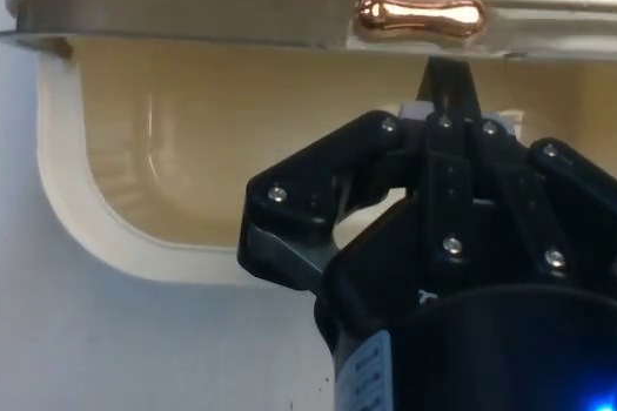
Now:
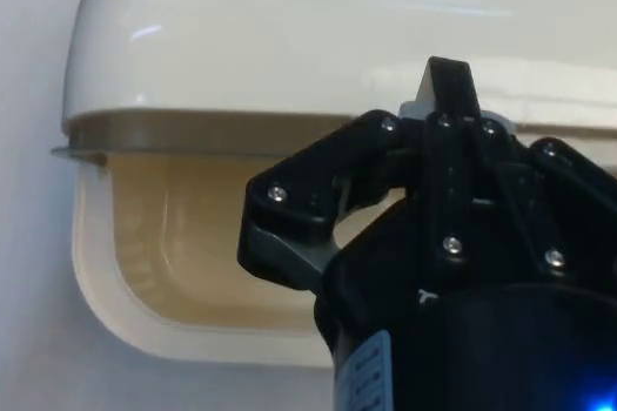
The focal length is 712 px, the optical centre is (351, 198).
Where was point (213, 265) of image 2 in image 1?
[205, 175]
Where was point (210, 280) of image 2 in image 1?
[203, 191]
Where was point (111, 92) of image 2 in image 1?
out of view
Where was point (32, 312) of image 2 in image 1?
[5, 225]
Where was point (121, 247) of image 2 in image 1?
[97, 154]
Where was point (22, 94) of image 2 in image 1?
out of view
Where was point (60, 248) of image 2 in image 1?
[33, 154]
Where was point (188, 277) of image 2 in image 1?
[178, 188]
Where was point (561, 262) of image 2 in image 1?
on the gripper
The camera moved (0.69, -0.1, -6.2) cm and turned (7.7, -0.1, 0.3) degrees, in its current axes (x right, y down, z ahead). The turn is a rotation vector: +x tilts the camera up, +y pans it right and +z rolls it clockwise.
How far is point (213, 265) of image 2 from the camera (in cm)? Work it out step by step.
Match in image 1: (205, 175)
Lens distortion: small
With the camera's turn undone = (205, 175) rotated by (-7.7, 0.1, -0.3) degrees = (206, 272)
Parallax in x = 206 - 213 = -7 px, too small to triangulate
Depth by eye ≈ 57.5 cm
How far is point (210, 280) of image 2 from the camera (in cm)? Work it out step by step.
Match in image 1: (203, 191)
Lens distortion: small
With the camera's turn undone = (203, 191) rotated by (-7.7, 0.1, -0.3) degrees = (203, 288)
Parallax in y = 288 - 280 = 8 px, too small to triangulate
Depth by eye ≈ 57.4 cm
